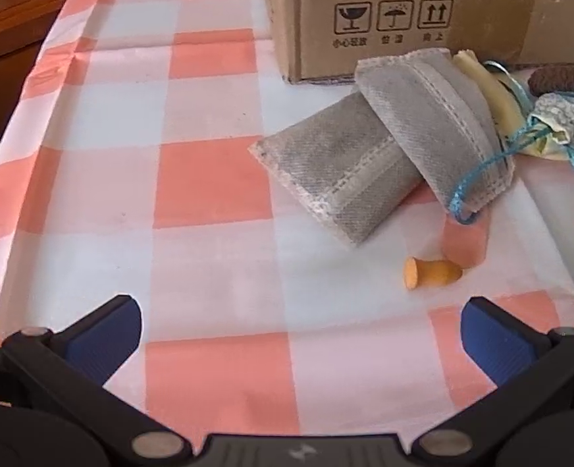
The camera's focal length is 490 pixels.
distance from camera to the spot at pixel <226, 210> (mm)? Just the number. 225
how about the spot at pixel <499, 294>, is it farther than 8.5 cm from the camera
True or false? true
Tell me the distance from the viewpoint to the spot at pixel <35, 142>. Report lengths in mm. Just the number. 250
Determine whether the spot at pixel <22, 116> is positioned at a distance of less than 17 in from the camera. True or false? true
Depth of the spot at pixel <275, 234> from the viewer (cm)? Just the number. 21.6
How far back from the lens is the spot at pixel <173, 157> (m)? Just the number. 0.245
